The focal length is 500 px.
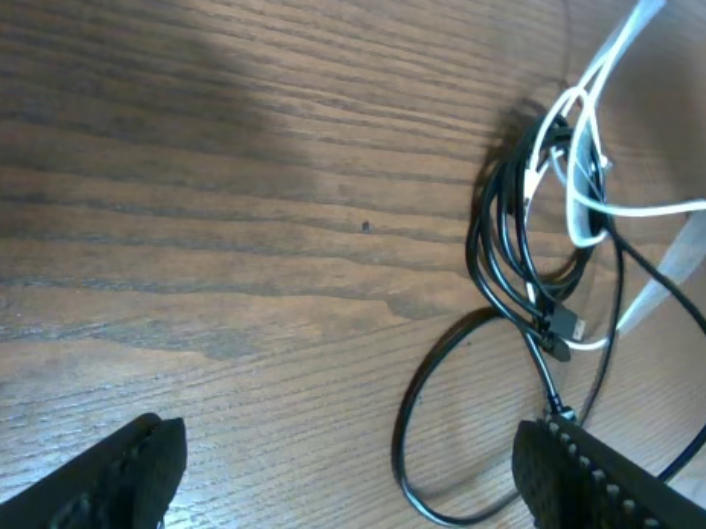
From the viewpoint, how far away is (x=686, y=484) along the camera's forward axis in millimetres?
390

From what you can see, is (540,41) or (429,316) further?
(540,41)

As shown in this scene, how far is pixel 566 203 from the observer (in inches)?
11.02

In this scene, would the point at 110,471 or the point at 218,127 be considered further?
the point at 218,127

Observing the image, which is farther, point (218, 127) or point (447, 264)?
point (447, 264)

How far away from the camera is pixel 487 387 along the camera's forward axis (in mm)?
249

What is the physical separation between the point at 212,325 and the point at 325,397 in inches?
2.15

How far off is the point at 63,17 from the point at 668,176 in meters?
0.398

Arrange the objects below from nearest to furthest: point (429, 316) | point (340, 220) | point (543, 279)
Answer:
point (340, 220)
point (429, 316)
point (543, 279)

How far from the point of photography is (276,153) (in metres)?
0.182

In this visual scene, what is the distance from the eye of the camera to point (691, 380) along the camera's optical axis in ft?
1.299

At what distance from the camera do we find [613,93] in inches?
12.80

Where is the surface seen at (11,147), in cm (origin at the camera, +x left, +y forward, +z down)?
(9.3, 13.5, -3.2)

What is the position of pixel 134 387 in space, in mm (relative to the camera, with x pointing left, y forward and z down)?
(67, 153, 38)

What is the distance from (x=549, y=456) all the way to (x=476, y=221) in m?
0.168

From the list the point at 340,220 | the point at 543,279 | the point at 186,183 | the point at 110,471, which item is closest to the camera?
the point at 110,471

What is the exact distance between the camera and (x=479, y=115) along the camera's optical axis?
0.812 ft

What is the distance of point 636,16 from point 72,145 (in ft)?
1.218

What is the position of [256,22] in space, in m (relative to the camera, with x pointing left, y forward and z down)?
(0.034, 0.177, -0.087)

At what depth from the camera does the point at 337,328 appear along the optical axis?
19.6cm

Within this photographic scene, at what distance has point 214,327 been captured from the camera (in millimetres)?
167

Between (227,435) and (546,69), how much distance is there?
0.255m

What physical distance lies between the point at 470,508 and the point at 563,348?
3.88 inches
